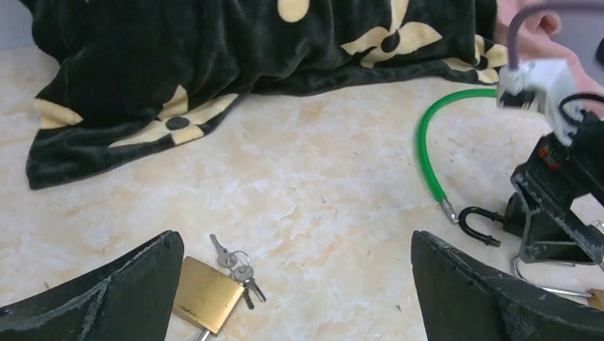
Find the distance between the point at (x=528, y=95) and the point at (x=79, y=186).
Options: 449 mm | 260 mm | 151 mm | 87 mm
449 mm

The point at (x=370, y=250) vs the point at (x=322, y=139), which is nearer the lens?
Options: the point at (x=322, y=139) | the point at (x=370, y=250)
the point at (x=370, y=250)

please estimate depth for the point at (x=123, y=98)
Options: 445 mm | 733 mm | 270 mm
445 mm

What depth does the camera see the point at (x=577, y=176) at?
Options: 331 mm | 118 mm | 198 mm
331 mm

which is nearer, the point at (x=79, y=186) or the point at (x=528, y=95)
Options: the point at (x=528, y=95) | the point at (x=79, y=186)
the point at (x=528, y=95)

Any idea how far the point at (x=322, y=139) is from the point at (x=491, y=305)?
Options: 440 mm | 234 mm
440 mm

If I'm looking through this camera, how far away is the point at (x=491, y=305)?
Options: 26 mm | 164 mm | 88 mm | 48 mm
88 mm

Measure the straight-line distance from the point at (x=577, y=176) to the point at (x=123, y=98).
Options: 650 mm | 455 mm
455 mm

